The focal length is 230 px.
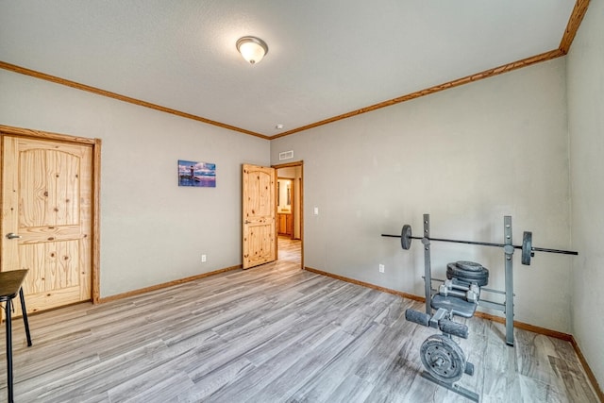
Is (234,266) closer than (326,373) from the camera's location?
No

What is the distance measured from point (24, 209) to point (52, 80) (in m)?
1.57

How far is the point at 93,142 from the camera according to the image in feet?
10.2

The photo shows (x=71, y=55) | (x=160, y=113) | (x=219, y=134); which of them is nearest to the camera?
(x=71, y=55)

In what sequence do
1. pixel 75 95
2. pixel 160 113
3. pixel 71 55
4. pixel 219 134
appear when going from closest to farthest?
pixel 71 55, pixel 75 95, pixel 160 113, pixel 219 134

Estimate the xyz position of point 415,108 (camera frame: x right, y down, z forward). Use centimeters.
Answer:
(159, -131, 327)

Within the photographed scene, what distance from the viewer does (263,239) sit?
5121mm

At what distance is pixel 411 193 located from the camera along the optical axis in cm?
330

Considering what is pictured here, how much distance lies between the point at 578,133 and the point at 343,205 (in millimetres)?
2733

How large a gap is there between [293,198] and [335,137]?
4502mm

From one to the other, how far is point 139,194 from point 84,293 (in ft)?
4.79

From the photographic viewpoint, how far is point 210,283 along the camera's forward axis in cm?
388

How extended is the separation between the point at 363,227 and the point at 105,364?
3.39m

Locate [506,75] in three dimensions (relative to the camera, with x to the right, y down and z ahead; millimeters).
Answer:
(2288, -1406, 2609)

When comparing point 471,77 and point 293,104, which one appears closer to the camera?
point 471,77

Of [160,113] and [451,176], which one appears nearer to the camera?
[451,176]

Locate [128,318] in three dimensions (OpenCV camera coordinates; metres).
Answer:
(-2.05, 1.38, 2.75)

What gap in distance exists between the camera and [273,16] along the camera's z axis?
189 cm

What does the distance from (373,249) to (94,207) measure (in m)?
4.01

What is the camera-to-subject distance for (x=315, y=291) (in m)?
3.59

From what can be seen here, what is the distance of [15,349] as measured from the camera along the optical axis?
2.16 metres

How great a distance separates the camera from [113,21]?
1940 mm

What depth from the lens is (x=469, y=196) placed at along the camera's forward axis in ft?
9.21
